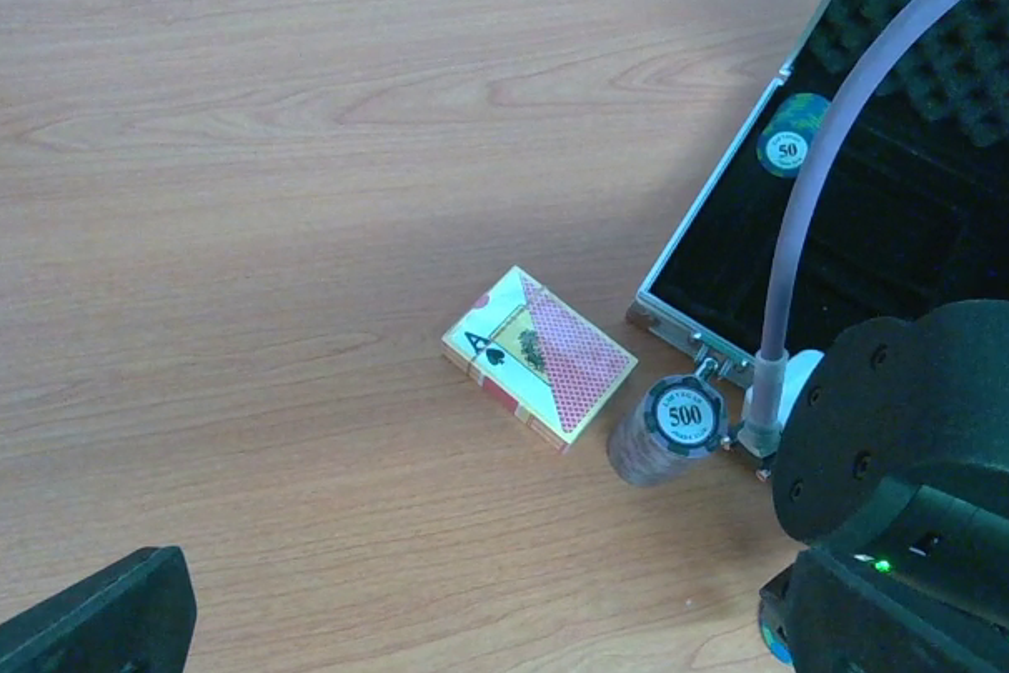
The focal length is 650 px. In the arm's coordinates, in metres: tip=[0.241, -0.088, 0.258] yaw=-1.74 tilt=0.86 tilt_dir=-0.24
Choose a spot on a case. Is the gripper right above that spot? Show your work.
Case: at (918, 220)
Spot straight below the gripper: (450, 630)
Error right in the image ≈ 0.292 m
Error up in the image ≈ 0.240 m
Image right, in the arm's axes = (cos(yaw), sin(yaw)) = (cos(-1.74), sin(-1.74)) = (-0.168, -0.986)
Image up, in the arm's axes = (-sin(yaw), cos(yaw)) = (0.986, -0.168)
Move = error right × image right + error up × image up = 0.292 × (-0.168, -0.986) + 0.240 × (0.986, -0.168) = (0.188, -0.328) m
Target = tip + move = (0.241, -0.088) + (0.188, -0.328) = (0.429, -0.416) m
Length of the move = √(0.188² + (-0.328)²) = 0.378 m
Lined up (within 0.02 m)? 0.378 ≥ 0.02, so no
